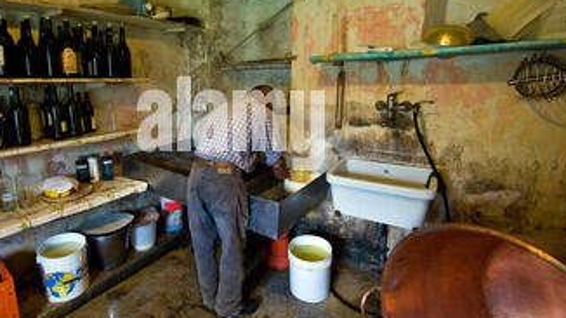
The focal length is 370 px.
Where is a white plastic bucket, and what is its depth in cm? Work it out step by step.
Pixel: (65, 266)
Opposite edges: (65, 233), (65, 301)
Apparent size = 301 - 233 = 68 px
Actual size ~ 32.1 cm
Distance from the camera = focal length * actual size / apparent size = 370 * 32.1 / 68 = 174.7 cm
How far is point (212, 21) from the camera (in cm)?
251.1
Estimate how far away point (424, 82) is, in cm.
178.0
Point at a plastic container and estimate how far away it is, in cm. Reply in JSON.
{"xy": [525, 7], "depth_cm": 143.7}
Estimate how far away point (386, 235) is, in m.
2.01
